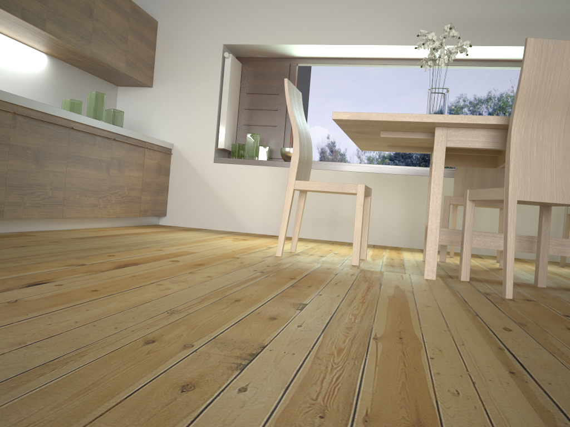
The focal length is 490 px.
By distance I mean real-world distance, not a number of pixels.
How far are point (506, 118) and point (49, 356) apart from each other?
1.97m

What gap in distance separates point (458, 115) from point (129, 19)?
10.9 feet

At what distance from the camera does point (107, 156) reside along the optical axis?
148 inches

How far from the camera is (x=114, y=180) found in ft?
12.8

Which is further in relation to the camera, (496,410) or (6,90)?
(6,90)

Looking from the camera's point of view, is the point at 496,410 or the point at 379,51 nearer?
the point at 496,410

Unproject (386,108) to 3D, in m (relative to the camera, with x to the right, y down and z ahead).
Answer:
(0.99, -0.88, 4.81)

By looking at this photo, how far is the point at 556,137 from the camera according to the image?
198 cm

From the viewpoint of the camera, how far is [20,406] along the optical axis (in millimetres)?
663

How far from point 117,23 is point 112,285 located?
3.31 meters

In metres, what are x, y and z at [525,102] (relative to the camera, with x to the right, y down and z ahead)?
(0.95, -0.38, 1.96)

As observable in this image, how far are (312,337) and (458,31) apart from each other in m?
3.89

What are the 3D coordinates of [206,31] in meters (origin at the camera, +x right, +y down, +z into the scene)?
(-0.76, -1.62, 4.78)

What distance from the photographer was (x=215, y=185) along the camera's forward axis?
4718mm

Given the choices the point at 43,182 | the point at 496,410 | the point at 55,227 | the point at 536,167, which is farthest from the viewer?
the point at 55,227

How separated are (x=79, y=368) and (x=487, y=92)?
15.1 feet

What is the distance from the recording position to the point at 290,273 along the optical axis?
2.15 m

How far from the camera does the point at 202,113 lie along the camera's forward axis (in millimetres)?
4766

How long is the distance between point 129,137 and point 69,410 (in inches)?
143

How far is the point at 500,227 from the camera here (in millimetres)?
3509

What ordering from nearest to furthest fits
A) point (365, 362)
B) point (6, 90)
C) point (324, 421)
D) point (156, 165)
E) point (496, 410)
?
point (324, 421) < point (496, 410) < point (365, 362) < point (6, 90) < point (156, 165)

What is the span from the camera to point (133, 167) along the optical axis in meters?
4.15

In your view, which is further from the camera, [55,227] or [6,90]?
[6,90]
